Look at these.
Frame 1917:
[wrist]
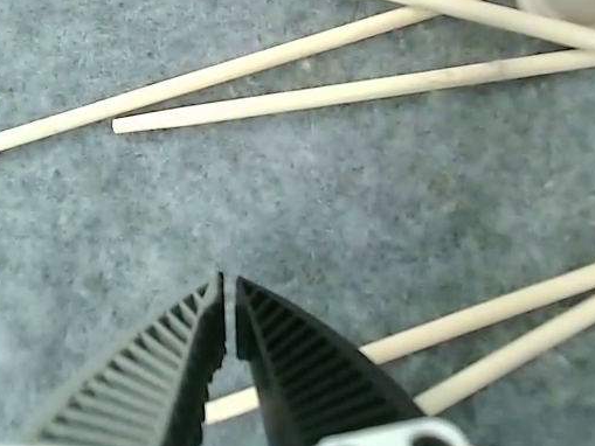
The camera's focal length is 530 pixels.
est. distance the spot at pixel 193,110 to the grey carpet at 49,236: 5.9 centimetres
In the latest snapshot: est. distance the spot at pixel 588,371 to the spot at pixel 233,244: 10.6 centimetres
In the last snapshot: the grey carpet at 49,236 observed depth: 16.0 centimetres
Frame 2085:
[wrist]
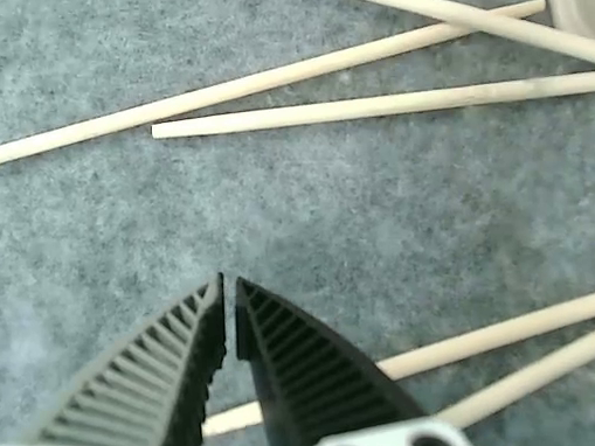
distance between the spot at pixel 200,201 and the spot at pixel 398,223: 6.1 centimetres
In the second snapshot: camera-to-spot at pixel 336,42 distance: 16.7 centimetres
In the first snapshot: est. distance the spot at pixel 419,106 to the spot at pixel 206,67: 6.7 centimetres
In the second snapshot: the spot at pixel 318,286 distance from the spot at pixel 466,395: 5.1 centimetres
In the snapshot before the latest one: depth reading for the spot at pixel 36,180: 16.3 centimetres
